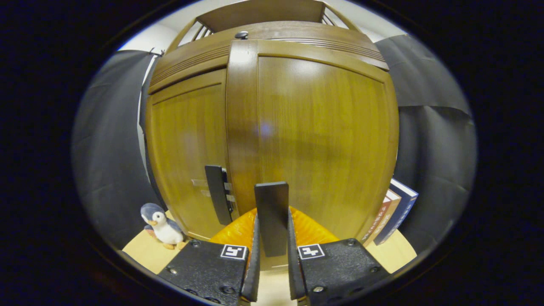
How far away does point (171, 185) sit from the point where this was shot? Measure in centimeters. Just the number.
26.2

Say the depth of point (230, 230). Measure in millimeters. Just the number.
88

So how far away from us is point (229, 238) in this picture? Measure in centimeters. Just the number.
7.8

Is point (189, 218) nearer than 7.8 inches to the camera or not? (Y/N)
N

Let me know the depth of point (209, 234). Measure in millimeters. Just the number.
315

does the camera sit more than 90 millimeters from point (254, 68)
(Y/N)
Y

